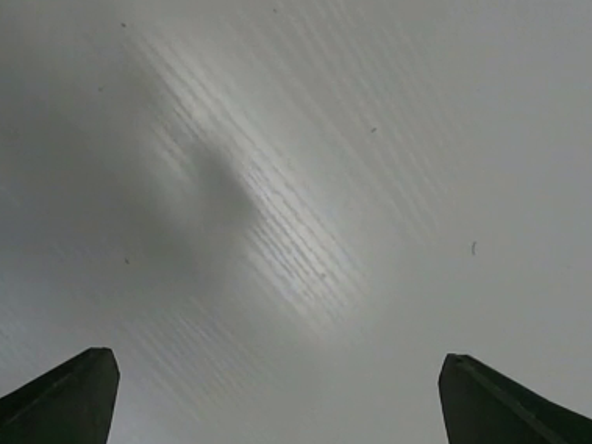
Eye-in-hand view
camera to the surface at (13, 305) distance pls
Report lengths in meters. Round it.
Looks like 0.24 meters.
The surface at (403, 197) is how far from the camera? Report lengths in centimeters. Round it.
27 centimeters.
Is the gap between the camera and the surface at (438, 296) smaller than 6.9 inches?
no
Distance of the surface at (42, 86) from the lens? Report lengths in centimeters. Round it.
Looks like 23 centimeters.
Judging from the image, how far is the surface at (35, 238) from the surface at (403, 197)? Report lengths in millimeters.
approx 154 millimeters
